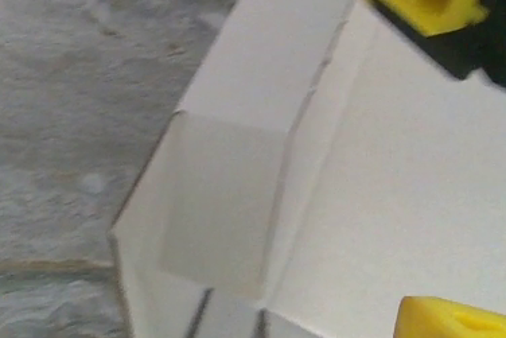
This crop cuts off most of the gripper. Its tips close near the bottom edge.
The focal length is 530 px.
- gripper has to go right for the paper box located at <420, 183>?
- yes
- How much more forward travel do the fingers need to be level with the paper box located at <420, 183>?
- ~15.4 cm
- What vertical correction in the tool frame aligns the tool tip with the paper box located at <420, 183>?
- down 6.3 cm
